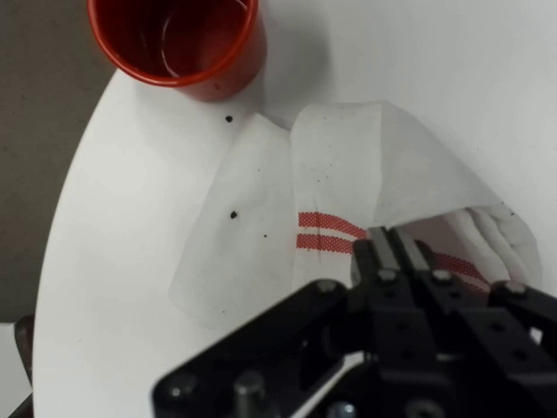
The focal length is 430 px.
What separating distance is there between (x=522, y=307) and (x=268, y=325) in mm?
68

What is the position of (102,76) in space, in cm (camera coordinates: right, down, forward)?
(-42.1, -31.7, 105.7)

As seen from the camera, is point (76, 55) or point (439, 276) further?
point (76, 55)

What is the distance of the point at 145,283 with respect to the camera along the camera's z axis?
327mm

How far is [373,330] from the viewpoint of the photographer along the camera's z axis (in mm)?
97

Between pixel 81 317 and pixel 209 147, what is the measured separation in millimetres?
164

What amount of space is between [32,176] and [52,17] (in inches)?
15.19

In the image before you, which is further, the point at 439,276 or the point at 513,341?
the point at 439,276

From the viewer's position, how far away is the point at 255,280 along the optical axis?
0.291 meters

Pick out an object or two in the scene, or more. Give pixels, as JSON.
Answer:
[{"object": "towel", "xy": [337, 157]}]

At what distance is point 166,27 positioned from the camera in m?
0.309

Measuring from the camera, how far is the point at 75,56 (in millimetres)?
1062

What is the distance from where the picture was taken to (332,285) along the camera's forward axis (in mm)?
119

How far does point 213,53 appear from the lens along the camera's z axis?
12.05 inches

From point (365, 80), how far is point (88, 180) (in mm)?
216

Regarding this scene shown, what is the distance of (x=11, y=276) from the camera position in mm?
1111

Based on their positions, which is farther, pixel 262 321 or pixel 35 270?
pixel 35 270

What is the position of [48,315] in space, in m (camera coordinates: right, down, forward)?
(-0.176, 0.082, 0.340)
